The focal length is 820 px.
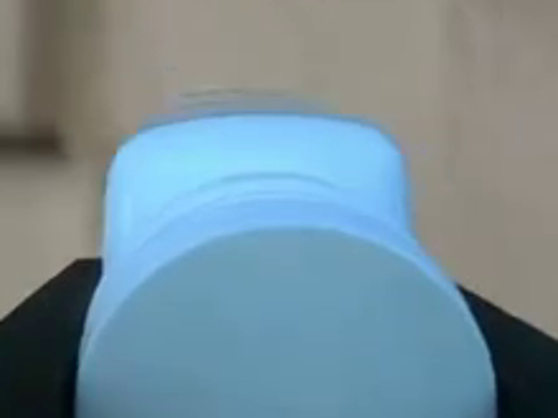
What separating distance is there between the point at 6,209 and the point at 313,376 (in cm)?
29.2

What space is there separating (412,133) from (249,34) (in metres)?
0.07

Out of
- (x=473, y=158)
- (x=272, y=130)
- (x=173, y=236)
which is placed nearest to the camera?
(x=173, y=236)

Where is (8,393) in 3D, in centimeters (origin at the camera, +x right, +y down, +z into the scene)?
(-2.4, 1.6, 7.0)

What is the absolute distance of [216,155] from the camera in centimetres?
9.3

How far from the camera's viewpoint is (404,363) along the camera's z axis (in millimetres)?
74

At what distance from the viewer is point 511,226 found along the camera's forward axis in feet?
1.02

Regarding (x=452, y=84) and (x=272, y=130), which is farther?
(x=452, y=84)

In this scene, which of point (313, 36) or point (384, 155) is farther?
point (313, 36)

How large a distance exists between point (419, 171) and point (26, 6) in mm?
158

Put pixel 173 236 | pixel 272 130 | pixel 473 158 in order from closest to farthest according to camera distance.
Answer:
pixel 173 236, pixel 272 130, pixel 473 158

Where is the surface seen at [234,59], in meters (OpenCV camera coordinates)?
(-0.018, -0.059, 0.323)

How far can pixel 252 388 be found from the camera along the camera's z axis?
0.239 ft

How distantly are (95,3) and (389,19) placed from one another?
119 mm

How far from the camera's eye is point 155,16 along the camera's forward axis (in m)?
0.33

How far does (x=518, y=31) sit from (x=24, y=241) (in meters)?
0.21

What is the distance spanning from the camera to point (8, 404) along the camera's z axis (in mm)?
68

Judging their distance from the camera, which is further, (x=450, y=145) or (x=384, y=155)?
(x=450, y=145)

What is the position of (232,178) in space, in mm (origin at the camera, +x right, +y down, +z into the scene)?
(-5, -3, 90)

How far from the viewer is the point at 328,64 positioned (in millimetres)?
318

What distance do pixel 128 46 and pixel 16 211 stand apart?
0.276ft

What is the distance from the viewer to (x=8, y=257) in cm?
34.0

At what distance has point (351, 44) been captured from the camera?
31.6 centimetres
